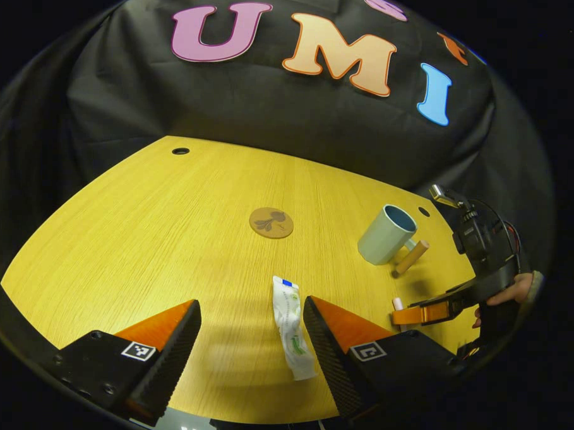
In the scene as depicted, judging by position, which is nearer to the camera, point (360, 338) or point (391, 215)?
point (360, 338)

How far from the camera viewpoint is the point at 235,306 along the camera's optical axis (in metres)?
0.224

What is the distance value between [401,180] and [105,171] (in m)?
1.189

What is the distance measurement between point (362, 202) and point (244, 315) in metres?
0.445

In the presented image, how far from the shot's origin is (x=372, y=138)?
623 millimetres

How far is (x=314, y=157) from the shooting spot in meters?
0.683

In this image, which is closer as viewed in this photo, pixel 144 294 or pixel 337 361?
pixel 337 361

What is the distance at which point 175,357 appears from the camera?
65 millimetres

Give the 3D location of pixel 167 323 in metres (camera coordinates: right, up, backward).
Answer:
(-0.067, -0.073, -0.087)

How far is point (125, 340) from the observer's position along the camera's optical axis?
0.052 m

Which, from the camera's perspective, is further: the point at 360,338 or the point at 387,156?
the point at 387,156

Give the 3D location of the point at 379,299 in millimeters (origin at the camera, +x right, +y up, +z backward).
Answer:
(158, -152, -281)

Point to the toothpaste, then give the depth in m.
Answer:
(292, 326), 0.198 m

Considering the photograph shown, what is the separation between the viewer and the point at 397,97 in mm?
499

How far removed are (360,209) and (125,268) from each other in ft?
1.685

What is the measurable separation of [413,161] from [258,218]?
67.0 centimetres

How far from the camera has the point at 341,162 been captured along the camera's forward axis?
2.280ft

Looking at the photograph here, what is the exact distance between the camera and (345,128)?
0.602m
